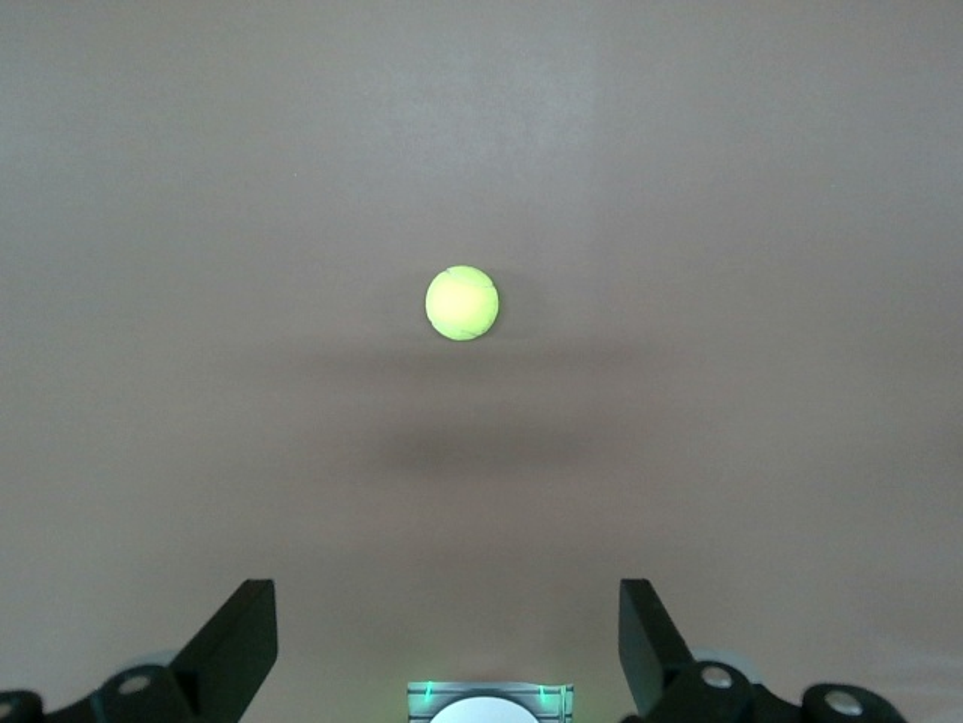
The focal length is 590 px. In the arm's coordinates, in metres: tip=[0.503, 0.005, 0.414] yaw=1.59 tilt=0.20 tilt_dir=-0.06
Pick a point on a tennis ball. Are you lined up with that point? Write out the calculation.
Tennis ball: pixel (462, 294)
Where the gripper would land: (480, 321)
Offset right in the picture ≈ -0.015 m
Offset up in the picture ≈ 0.024 m
Picture right, in the arm's axes = (cos(yaw), sin(yaw)) = (cos(1.59), sin(1.59)) = (-0.019, 1.000)
Picture up, in the arm's axes = (-sin(yaw), cos(yaw)) = (-1.000, -0.019)
Move = offset right × picture right + offset up × picture up = -0.015 × (-0.019, 1.000) + 0.024 × (-1.000, -0.019) = (-0.024, -0.015) m
Goal = tip + move = (0.503, 0.005) + (-0.024, -0.015) = (0.479, -0.010) m
Distance to move = √((-0.024)² + (-0.015)²) = 0.028 m
Lined up (within 0.02 m)? 0.028 ≥ 0.02, so no
